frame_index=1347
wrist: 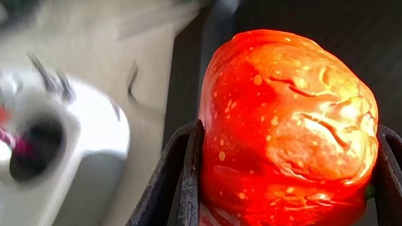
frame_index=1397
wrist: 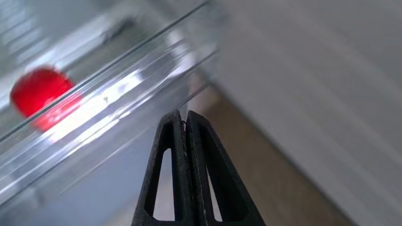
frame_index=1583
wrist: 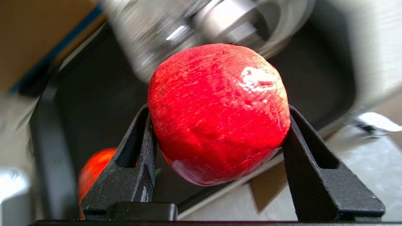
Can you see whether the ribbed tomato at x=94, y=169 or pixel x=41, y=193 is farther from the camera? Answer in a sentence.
Pixel x=41, y=193 sits farther back.
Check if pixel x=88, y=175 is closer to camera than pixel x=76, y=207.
Yes
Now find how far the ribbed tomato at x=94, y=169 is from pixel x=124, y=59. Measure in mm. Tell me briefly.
Close to 208 millimeters.
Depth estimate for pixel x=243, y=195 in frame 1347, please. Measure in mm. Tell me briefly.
Close to 84 millimeters.
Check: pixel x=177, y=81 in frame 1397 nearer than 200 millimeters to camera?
No
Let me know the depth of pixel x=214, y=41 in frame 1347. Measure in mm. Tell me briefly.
Depth: 278 millimeters.
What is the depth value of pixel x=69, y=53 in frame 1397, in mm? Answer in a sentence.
Pixel x=69, y=53 in frame 1397 sits about 521 millimeters away.
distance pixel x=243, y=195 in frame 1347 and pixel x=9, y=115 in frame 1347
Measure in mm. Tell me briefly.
Estimated: 240 millimeters.
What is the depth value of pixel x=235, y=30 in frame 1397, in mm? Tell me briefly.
Looks like 323 millimeters.
